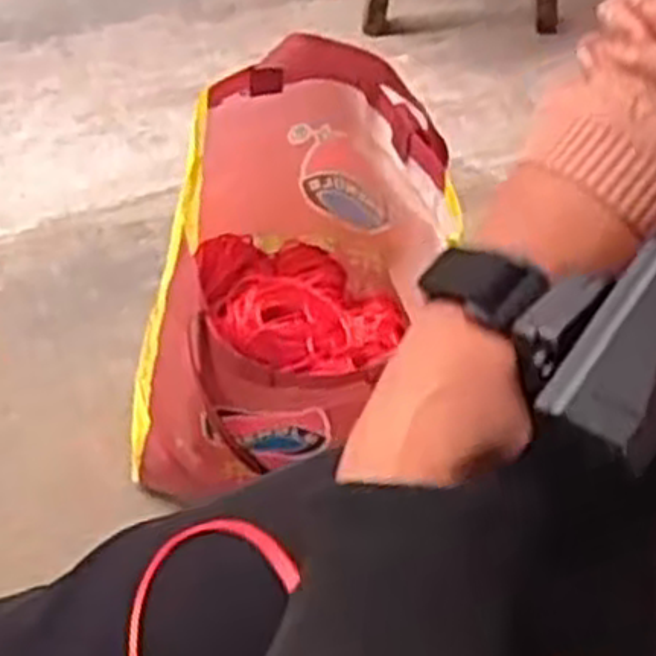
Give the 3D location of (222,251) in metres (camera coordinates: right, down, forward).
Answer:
(-0.081, -0.058, 0.847)

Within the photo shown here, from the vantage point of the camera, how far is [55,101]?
1.18m

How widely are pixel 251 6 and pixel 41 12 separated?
244mm

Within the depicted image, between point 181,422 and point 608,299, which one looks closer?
point 608,299

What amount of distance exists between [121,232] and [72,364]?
14.4 cm

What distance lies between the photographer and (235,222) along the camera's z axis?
849mm

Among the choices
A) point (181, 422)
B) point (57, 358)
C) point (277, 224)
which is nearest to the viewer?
point (181, 422)

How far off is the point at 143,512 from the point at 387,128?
1.231 ft

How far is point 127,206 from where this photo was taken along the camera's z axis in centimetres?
106.6

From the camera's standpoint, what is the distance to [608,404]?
32.5 cm

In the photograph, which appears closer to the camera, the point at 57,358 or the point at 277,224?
the point at 277,224

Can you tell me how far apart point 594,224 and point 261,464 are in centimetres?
40.3

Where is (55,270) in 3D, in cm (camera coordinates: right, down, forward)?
(-25.6, -5.4, 103.4)

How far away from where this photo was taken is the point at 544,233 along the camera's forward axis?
377 mm

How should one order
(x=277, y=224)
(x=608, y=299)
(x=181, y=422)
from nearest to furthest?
(x=608, y=299), (x=181, y=422), (x=277, y=224)

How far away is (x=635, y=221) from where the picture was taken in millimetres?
368

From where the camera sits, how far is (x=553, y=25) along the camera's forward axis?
118.6cm

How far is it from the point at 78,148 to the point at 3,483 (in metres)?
0.38

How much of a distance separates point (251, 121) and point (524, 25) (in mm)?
538

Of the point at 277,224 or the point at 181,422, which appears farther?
the point at 277,224

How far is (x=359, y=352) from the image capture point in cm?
80.7

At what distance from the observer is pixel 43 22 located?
125.0 centimetres

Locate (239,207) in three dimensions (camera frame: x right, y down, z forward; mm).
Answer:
(-67, -91, 840)
